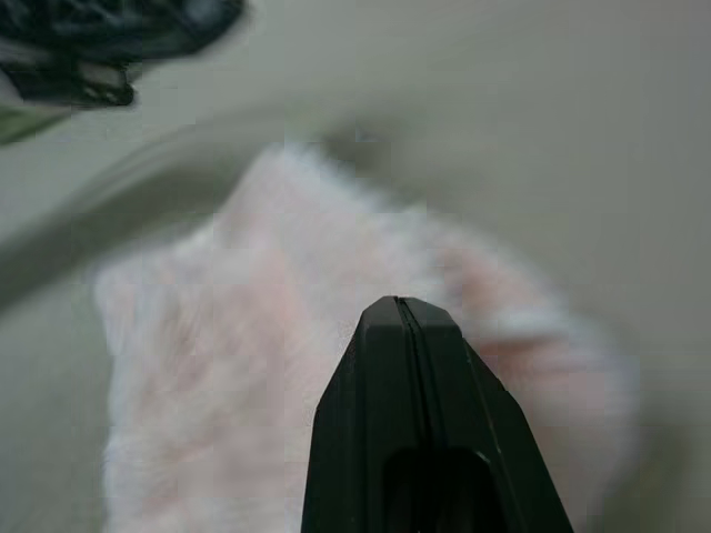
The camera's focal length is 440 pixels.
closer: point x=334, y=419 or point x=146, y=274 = point x=334, y=419
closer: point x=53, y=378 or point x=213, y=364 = point x=213, y=364
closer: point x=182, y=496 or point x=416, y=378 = point x=416, y=378
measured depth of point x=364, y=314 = 8 centimetres
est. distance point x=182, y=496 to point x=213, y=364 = 4 centimetres
